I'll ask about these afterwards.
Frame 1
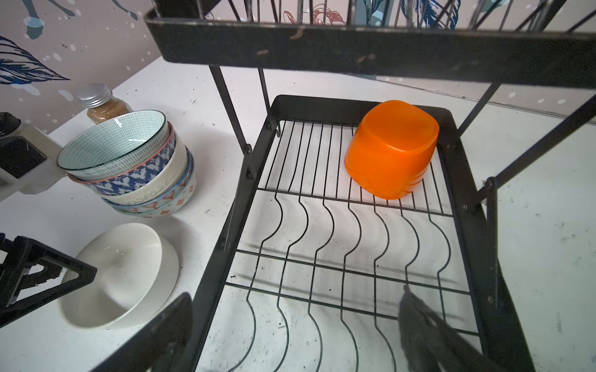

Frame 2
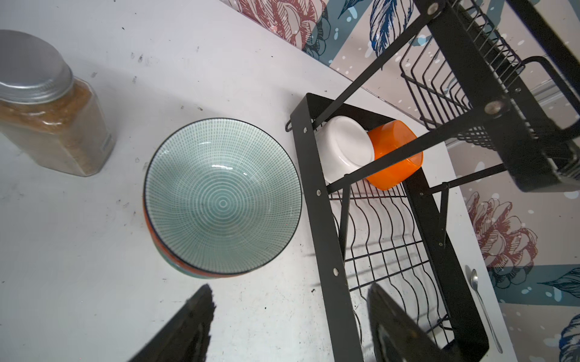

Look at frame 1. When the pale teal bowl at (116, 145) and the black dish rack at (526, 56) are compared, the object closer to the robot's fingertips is the black dish rack.
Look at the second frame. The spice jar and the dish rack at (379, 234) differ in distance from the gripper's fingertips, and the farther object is the dish rack.
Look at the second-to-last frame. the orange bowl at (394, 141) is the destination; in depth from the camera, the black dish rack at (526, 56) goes farther
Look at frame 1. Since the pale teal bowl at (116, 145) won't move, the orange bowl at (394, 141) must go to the left in the image to meet it.
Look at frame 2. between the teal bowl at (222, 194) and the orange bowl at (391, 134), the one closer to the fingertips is the teal bowl.
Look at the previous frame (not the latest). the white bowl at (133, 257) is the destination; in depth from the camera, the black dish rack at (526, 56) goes farther
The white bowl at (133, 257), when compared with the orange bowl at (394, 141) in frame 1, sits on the left.
